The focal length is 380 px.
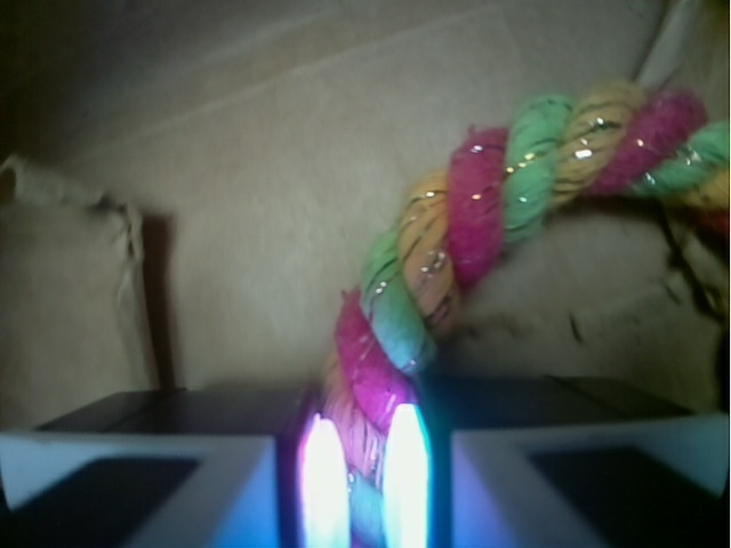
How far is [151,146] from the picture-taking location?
0.244 feet

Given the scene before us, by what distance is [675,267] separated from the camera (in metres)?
0.068

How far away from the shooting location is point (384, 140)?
0.072 m

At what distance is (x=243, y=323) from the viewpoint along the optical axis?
0.242 ft

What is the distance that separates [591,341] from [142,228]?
0.091m

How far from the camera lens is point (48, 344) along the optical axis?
0.247 ft

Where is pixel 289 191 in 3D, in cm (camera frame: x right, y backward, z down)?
(-1.1, -7.3, -1.7)

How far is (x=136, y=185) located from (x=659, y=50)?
110 mm

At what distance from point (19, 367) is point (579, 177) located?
11.6 centimetres

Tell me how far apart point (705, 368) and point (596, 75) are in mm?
62

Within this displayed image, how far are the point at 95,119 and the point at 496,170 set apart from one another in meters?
0.080

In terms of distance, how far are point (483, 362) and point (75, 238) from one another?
0.085m

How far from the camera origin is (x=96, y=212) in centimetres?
7.3

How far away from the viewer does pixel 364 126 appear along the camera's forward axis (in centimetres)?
7.2

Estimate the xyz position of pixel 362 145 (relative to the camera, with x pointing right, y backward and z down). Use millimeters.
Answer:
(3, -72, -26)

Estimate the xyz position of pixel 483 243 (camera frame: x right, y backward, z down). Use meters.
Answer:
(0.023, -0.062, -0.006)

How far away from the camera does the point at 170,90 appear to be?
0.074m

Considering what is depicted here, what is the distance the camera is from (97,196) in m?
0.074
